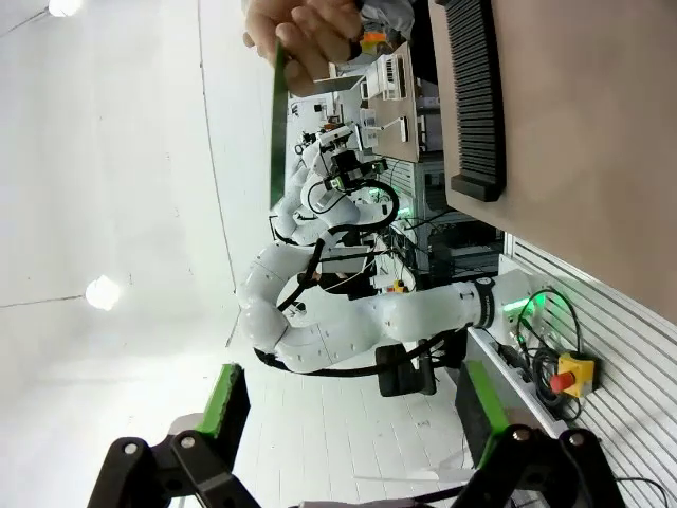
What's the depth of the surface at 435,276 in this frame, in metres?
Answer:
2.074
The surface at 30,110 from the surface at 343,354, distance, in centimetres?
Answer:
567.5
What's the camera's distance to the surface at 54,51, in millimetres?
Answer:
3498
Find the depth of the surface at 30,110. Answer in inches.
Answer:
145.4
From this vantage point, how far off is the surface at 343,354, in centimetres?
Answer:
86.7
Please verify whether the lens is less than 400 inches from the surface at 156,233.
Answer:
Yes.
